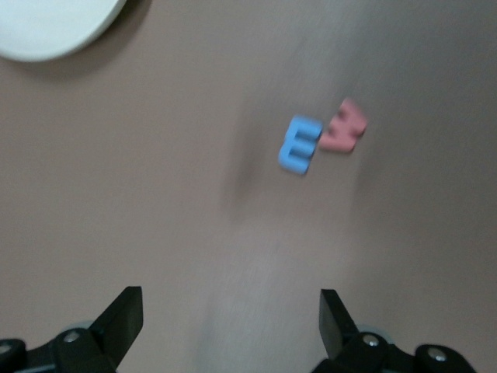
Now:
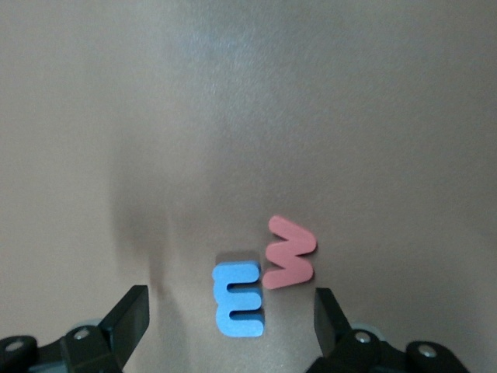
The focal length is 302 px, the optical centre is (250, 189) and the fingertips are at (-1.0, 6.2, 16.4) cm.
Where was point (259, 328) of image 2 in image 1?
[304, 169]
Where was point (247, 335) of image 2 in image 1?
[294, 170]
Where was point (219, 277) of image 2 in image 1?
[293, 126]
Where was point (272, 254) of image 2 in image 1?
[333, 126]
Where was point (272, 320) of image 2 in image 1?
[314, 168]
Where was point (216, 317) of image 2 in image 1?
[280, 150]
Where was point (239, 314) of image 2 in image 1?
[295, 155]
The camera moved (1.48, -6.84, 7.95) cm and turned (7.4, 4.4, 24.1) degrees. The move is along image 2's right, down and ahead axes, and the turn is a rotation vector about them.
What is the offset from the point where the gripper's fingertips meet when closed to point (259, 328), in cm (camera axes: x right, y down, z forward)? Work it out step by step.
In image 1: (304, 169)
Lens distortion: small
With the camera's turn undone = (304, 169) rotated by (-7.4, -4.4, -24.1) degrees = (276, 192)
Disparity in y = 192 - 328 = -136 px
Pixels from centre = 192 - 189 = 3 px
Depth = (focal length * move down - pixels from centre * move ahead) / disparity = (302 * (-6.84) - 3 * 7.95) / (-136) = (-2065.68 - 23.85) / (-136) = -2089.53 / (-136) = 15.4 cm
Right of the camera = (x - centre x) * depth / focal length = (259 - 250) * 15.4 / 302 = 0.5 cm
Down from the camera = (y - centre y) * depth / focal length = (328 - 189) * 15.4 / 302 = 7.1 cm
Offset = (right, down, depth) - fingertips = (0.5, 7.1, 15.4) - (-1.0, 6.2, 16.4) = (1.5, 0.9, -1.0) cm
Between the fingers? yes
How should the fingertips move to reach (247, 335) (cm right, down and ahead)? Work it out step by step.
In image 1: (294, 170)
Lens distortion: small
With the camera's turn undone = (294, 170) rotated by (-7.4, -4.4, -24.1) degrees = (268, 197)
Disparity in y = 197 - 335 = -138 px
Pixels from centre = 197 - 189 = 8 px
Depth = (focal length * move down - pixels from centre * move ahead) / disparity = (302 * (-6.84) - 8 * 7.95) / (-138) = (-2065.68 - 63.6) / (-138) = -2129.28 / (-138) = 15.4 cm
Right of the camera = (x - centre x) * depth / focal length = (247 - 250) * 15.4 / 302 = -0.2 cm
Down from the camera = (y - centre y) * depth / focal length = (335 - 189) * 15.4 / 302 = 7.4 cm
Offset = (right, down, depth) - fingertips = (-0.2, 7.4, 15.4) - (-1.0, 6.2, 16.4) = (0.8, 1.2, -1.0) cm
Between the fingers? maybe
